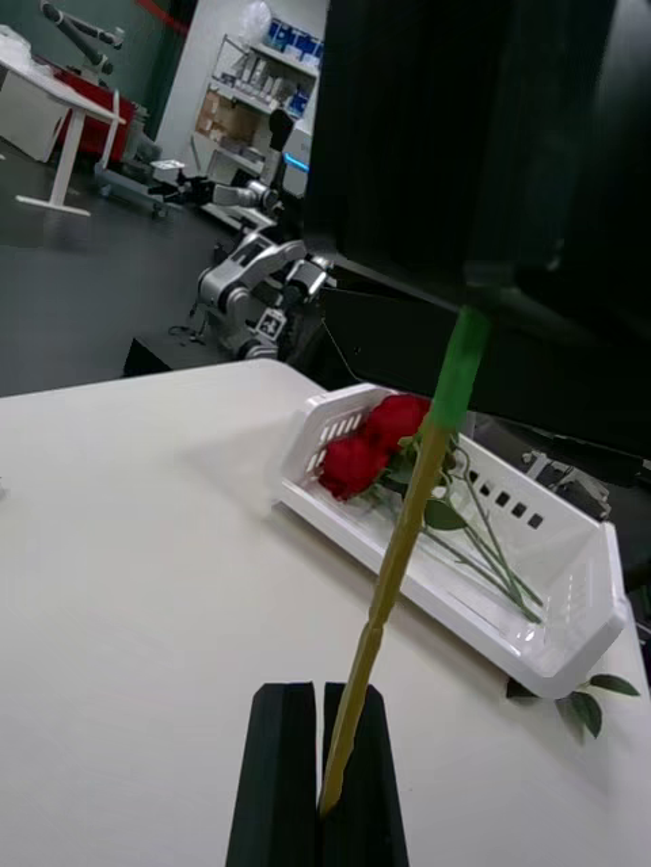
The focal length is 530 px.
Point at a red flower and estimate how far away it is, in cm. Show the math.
Pixel: (349, 468)
Edges: (332, 492), (366, 442)
Size in pixels = √((366 - 332)² + (492 - 442)²) = 60 px
Real size ≈ 7.4 cm
Depth = focal length · real size / size in pixels = 530 · 7.4 / 60 = 65.4 cm
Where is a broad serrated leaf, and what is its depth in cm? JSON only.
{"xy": [604, 682], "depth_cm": 53.9}
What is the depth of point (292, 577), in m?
0.500
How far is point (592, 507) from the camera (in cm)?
363.6
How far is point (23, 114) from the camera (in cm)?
442.8
